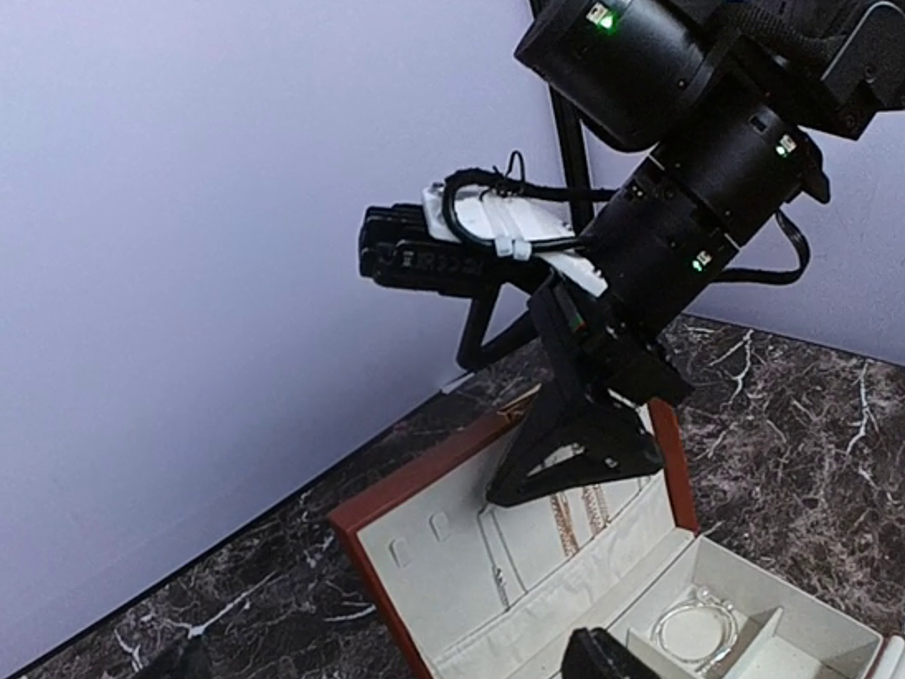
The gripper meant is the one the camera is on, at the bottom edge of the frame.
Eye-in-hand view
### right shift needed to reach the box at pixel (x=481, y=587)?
Yes.

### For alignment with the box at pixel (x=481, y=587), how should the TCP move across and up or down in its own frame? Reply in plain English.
To center the box at pixel (x=481, y=587) on the tool axis, the gripper moves 56 mm right and 154 mm down.

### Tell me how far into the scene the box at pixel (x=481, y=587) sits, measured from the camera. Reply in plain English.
The box at pixel (x=481, y=587) is at a depth of 306 mm.

